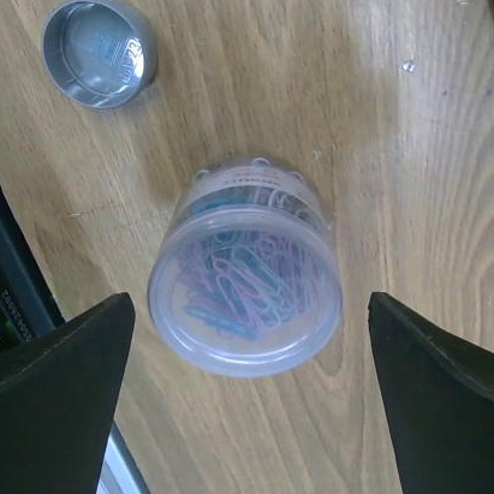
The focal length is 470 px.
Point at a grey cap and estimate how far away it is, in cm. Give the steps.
Location: (100, 43)
Opposite edges: (43, 52), (156, 52)
Size in pixels = 156 − 43 = 113 px
Physical size ≈ 3.4 cm
Depth = focal length × physical size ÷ size in pixels = 470 × 3.4 ÷ 113 = 14.1 cm
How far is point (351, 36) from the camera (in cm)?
15.4
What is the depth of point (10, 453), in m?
0.080
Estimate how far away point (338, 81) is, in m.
0.161
